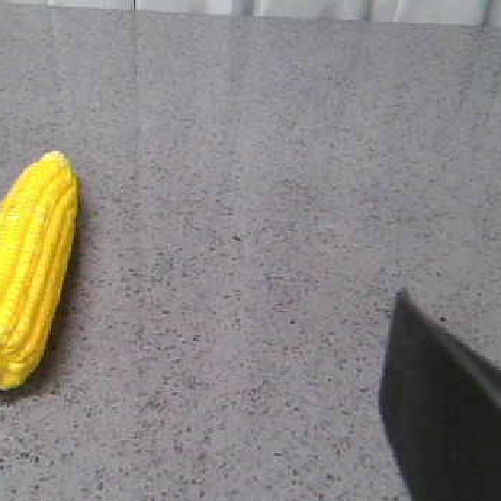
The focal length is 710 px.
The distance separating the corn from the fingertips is twenty-three centimetres.
